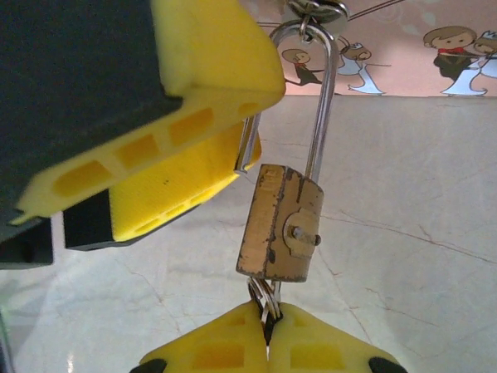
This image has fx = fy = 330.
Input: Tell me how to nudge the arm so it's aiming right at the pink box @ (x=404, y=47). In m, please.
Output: 0.045 metres right; 0.071 metres up
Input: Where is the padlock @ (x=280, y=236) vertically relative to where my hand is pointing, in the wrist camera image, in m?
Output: 0.030 metres up
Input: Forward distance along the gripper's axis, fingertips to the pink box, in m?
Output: About 0.049 metres
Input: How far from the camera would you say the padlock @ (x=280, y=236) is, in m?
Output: About 0.078 metres
